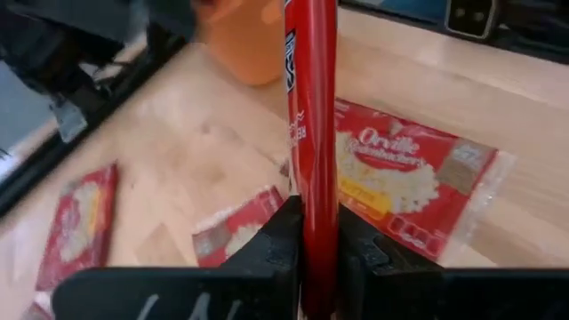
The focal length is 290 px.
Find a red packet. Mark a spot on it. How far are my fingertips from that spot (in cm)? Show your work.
Where the fingertips would meet: at (313, 213), depth ≈ 11.0 cm
Red packet: at (229, 230), depth ≈ 28.8 cm
Ahead = object depth - fingertip depth = 28.8 - 11.0 = 17.8 cm
Right of the fingertips ≈ -6.7 cm
Down from the fingertips ≈ 4.9 cm
Straight-line distance = √(ahead² + right² + down²) = √(17.8² + (-6.7)² + 4.9²) = 19.6 cm
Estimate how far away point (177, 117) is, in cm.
43.6
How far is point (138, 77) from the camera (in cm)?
51.5
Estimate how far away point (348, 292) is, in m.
0.07
